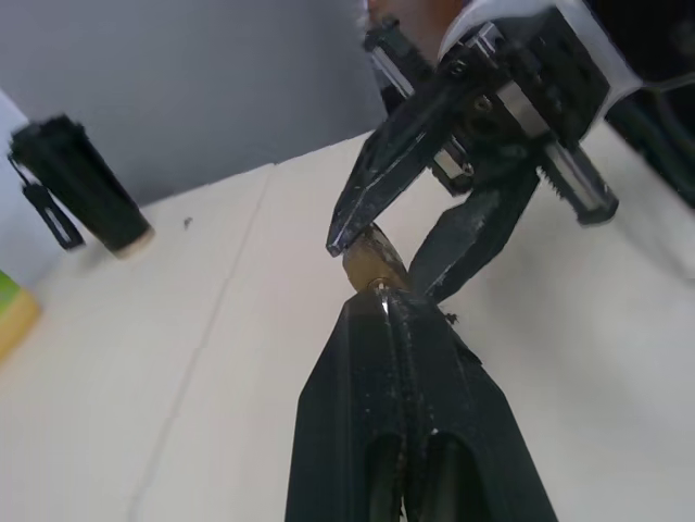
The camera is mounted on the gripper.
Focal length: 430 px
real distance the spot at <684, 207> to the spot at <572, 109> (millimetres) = 214
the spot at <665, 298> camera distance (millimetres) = 237
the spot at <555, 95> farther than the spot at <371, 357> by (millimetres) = 57
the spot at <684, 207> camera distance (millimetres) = 277
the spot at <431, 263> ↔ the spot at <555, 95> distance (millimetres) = 63
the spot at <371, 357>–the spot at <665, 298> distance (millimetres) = 243
